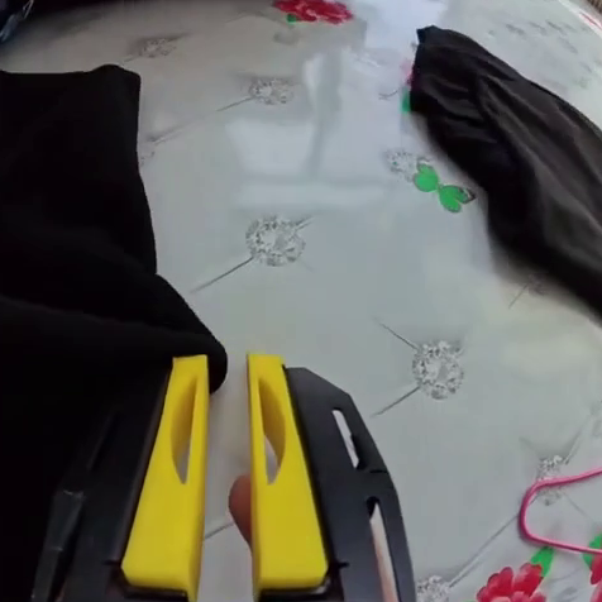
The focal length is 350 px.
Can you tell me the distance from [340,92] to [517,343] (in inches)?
10.72

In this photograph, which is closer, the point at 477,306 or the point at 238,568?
the point at 238,568

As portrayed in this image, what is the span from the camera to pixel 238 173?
271mm

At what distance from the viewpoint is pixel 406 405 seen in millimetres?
232

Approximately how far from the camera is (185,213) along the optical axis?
0.251 m

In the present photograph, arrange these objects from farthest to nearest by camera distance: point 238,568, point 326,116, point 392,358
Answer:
1. point 326,116
2. point 392,358
3. point 238,568

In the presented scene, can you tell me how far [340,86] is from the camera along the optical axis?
0.333 metres

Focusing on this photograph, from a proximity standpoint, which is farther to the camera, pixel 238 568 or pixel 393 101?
pixel 393 101

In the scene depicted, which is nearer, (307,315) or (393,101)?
(307,315)

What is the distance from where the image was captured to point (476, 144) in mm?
303

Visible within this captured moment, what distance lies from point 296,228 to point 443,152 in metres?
0.179

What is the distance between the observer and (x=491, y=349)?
0.261 meters

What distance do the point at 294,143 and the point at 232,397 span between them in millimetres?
213

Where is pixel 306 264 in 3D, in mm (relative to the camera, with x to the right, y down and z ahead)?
(4, -25, 253)

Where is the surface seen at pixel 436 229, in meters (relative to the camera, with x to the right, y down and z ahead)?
(0.112, -0.060, 0.288)

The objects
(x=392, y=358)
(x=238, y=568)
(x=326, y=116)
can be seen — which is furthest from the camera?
(x=326, y=116)

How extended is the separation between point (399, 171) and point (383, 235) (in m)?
0.072

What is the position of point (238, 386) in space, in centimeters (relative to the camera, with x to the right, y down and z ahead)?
(-3.8, 5.3, 21.4)

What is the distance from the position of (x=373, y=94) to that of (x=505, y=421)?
0.316 m

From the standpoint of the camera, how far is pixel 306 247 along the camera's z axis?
0.845ft

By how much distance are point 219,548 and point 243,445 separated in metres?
0.068

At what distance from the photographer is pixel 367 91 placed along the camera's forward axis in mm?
337

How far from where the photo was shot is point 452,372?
0.812 feet
